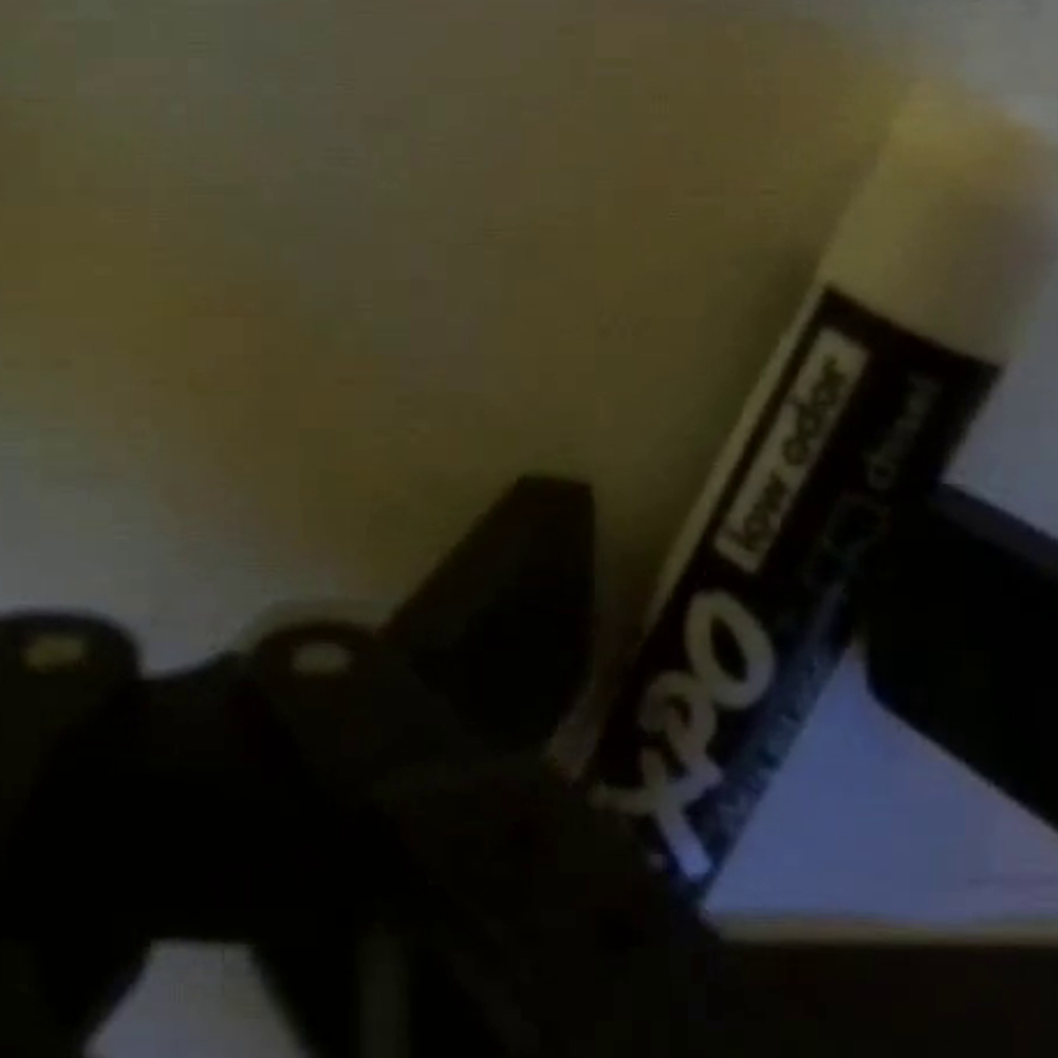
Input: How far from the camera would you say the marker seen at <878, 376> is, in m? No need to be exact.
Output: Looks like 0.14 meters.
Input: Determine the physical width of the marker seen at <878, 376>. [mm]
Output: roughly 15 millimeters
